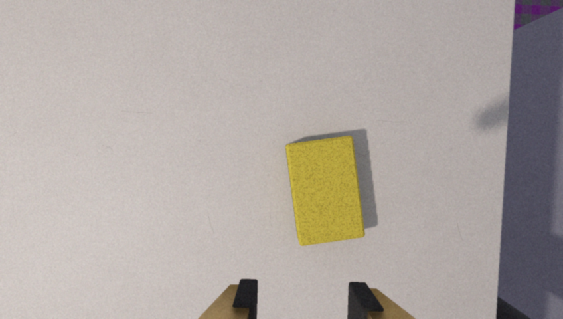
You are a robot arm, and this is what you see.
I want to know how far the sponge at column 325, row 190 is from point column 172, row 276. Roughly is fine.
17 centimeters
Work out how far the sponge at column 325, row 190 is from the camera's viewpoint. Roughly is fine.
34 centimeters
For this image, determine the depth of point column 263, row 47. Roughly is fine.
35 centimeters
